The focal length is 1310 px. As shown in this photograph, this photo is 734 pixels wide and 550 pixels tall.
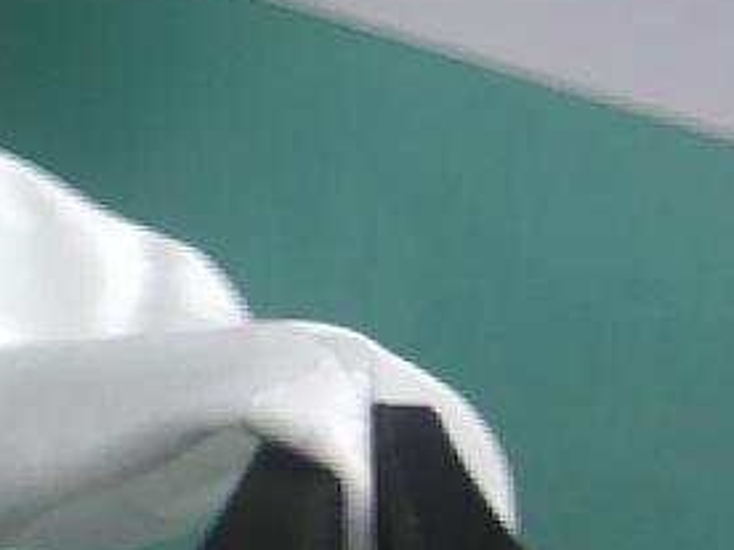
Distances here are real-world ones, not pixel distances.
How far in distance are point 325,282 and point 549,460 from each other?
0.13 meters

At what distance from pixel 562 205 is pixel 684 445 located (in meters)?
0.15

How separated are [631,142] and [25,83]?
0.34m

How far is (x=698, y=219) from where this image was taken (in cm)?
72.4

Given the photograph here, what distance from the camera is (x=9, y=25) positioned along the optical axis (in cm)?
70.3

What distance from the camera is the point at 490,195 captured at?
2.306 feet

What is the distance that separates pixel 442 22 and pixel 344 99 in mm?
97

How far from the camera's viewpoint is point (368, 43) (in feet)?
2.48

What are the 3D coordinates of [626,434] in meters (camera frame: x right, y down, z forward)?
(0.121, 0.074, 0.630)

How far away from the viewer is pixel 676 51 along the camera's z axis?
0.81 meters

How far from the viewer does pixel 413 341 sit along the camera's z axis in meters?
0.63

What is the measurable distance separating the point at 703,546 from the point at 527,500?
0.08 m

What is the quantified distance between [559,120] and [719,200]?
98 millimetres

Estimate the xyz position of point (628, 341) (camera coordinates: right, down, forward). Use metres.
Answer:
(0.130, 0.032, 0.662)

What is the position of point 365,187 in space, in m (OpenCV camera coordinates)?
(-0.001, -0.046, 0.686)

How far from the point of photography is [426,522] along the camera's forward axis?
0.322ft

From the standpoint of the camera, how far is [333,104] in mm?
719

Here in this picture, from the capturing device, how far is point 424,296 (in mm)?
652
